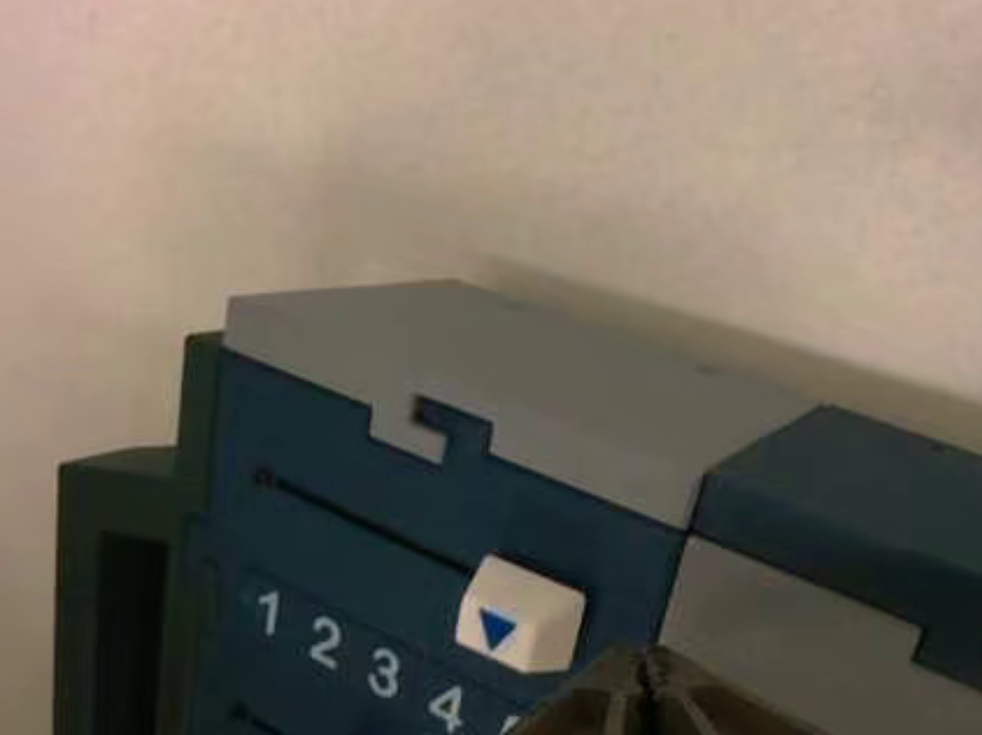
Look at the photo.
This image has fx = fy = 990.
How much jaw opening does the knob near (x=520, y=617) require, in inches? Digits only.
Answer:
0.8
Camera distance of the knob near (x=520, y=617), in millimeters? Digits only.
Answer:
157
